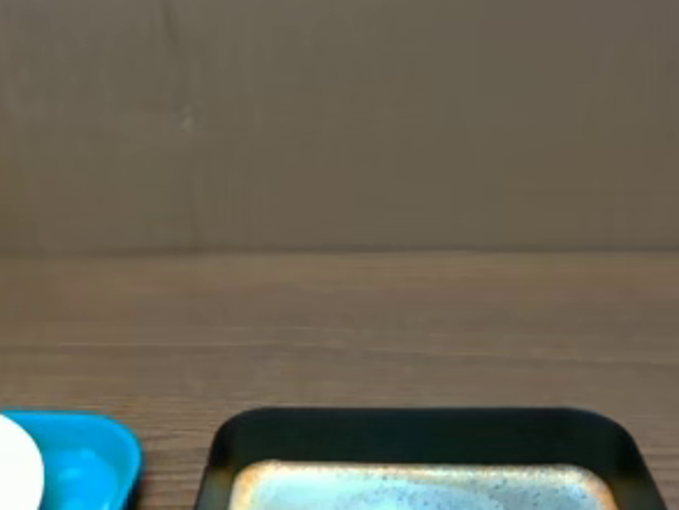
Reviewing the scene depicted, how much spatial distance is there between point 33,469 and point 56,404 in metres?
0.092

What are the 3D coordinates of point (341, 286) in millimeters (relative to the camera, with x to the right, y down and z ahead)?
(1, 25, 584)

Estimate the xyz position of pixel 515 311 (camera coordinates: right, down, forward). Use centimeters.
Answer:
(12.1, 4.0, 53.7)

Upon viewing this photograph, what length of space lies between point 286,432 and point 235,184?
300mm

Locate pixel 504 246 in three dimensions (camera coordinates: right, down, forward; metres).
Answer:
(0.132, -0.006, 0.626)

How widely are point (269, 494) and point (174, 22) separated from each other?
375 mm

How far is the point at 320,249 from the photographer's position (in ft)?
2.096

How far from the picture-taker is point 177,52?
0.577 meters

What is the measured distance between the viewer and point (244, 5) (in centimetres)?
56.0

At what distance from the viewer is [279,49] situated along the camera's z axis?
0.571 metres

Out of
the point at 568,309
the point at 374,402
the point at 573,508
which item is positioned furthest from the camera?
the point at 568,309

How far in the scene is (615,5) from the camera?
54.5cm

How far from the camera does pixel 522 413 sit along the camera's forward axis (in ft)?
1.185

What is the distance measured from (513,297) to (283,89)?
233 millimetres

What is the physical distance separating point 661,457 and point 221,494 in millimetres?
222

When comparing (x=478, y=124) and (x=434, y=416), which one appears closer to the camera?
(x=434, y=416)

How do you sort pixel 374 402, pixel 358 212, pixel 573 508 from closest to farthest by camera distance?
1. pixel 573 508
2. pixel 374 402
3. pixel 358 212

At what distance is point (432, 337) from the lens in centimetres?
50.8

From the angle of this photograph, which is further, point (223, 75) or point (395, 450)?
point (223, 75)

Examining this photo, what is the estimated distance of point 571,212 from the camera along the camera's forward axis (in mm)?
611

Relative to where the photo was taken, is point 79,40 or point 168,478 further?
point 79,40

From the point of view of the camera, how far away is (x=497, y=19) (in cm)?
55.4

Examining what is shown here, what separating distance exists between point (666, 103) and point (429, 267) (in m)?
0.208
